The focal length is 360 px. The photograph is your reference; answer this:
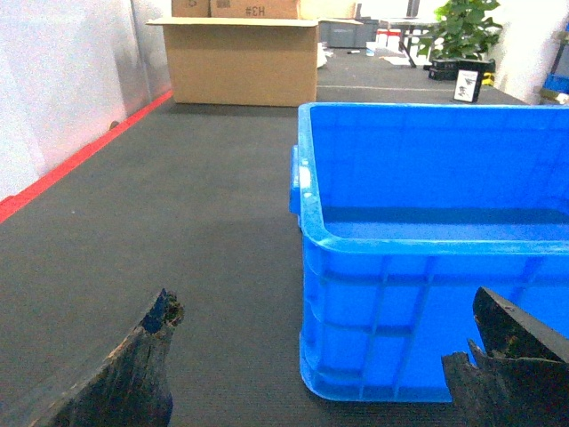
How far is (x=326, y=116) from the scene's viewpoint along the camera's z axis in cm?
49.4

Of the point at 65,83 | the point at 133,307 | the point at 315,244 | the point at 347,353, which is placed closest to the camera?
the point at 315,244

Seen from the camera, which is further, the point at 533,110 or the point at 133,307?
the point at 533,110

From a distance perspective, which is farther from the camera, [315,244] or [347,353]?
[347,353]

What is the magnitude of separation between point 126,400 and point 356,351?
0.228 m

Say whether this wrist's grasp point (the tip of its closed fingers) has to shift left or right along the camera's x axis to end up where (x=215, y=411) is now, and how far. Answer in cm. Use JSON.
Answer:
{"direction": "left", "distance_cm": 7.4}

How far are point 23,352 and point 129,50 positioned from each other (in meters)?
0.955

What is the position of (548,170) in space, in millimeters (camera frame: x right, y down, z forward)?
(378, -76, 531)

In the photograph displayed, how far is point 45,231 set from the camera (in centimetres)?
53.7

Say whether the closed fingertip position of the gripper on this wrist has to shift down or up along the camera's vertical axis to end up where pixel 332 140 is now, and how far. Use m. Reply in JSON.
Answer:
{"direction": "up", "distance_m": 0.137}

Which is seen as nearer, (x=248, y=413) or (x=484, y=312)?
(x=484, y=312)

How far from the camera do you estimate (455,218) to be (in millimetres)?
545

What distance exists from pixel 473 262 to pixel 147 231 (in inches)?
17.83

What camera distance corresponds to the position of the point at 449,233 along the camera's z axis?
20.24 inches

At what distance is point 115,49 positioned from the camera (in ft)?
3.171

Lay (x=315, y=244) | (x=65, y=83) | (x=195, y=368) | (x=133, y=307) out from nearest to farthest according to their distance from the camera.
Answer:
(x=315, y=244) → (x=195, y=368) → (x=133, y=307) → (x=65, y=83)

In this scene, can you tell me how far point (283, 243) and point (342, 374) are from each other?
0.788 ft

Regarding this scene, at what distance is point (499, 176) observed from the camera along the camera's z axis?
53.7 centimetres

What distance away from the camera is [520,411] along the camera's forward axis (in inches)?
3.41

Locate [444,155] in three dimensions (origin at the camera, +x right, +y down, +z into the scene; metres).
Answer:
(0.218, -0.096, 0.520)

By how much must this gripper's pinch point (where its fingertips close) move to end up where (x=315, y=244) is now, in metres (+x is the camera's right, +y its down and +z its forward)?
(0.005, -0.009, 0.122)

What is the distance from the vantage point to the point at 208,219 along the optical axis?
567mm

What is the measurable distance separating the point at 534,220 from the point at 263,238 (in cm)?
40.8

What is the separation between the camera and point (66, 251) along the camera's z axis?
1.618 ft

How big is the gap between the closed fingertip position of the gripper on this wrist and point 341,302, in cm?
15.5

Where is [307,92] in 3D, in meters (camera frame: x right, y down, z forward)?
(0.044, -0.399, 1.117)

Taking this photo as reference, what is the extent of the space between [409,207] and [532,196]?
188 mm
